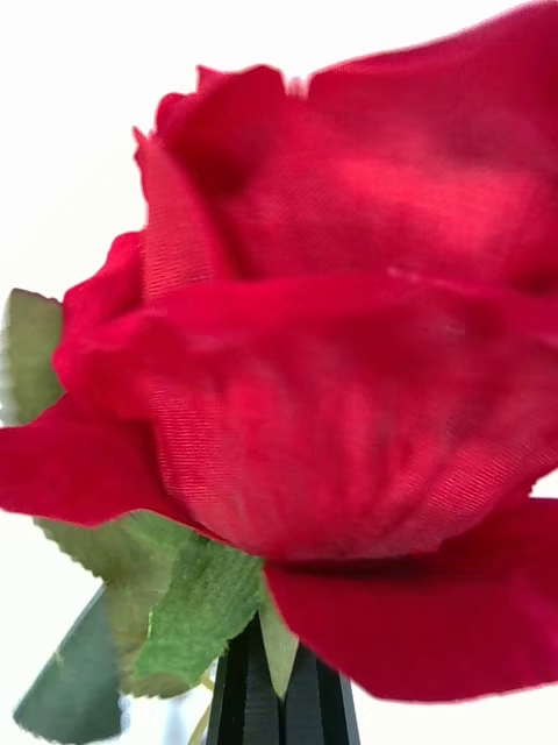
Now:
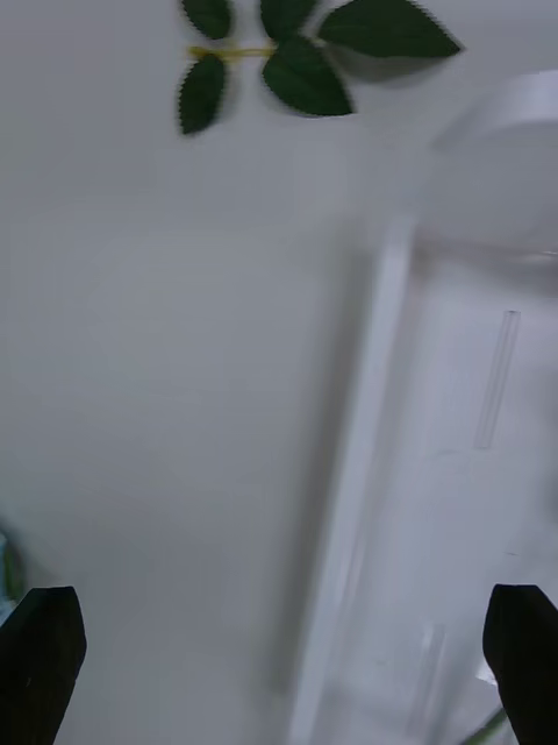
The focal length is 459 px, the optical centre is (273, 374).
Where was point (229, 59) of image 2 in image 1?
out of view
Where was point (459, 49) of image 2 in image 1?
out of view
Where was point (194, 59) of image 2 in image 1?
out of view
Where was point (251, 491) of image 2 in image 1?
out of view
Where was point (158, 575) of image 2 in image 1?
out of view
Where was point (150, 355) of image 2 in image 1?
out of view
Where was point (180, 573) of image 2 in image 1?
out of view
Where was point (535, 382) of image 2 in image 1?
out of view
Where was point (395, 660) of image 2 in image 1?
out of view
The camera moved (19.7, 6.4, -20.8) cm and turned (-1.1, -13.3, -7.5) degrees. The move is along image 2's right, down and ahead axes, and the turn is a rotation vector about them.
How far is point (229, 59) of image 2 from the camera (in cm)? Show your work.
Same point in image 1: out of view, so can't triangulate
Depth by eye ≈ 26.2 cm
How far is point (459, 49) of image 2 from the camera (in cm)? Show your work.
Same point in image 1: out of view, so can't triangulate
Depth by eye ≈ 23.6 cm
